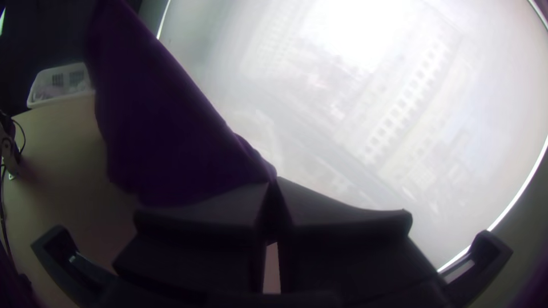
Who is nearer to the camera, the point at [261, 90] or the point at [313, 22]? point at [313, 22]
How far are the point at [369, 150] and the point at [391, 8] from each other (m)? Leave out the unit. 0.472
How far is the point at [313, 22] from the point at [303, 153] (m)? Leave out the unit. 0.462
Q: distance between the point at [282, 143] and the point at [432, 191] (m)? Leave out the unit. 0.600
